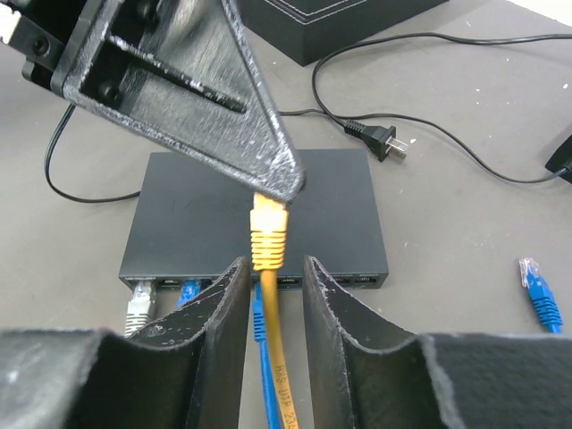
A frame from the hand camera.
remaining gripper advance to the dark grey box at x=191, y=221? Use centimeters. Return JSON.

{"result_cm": 6.2}

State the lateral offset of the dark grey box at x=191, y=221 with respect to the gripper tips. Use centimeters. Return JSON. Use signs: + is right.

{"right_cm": -5.6}

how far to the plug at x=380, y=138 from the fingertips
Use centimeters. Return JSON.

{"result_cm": 16.4}

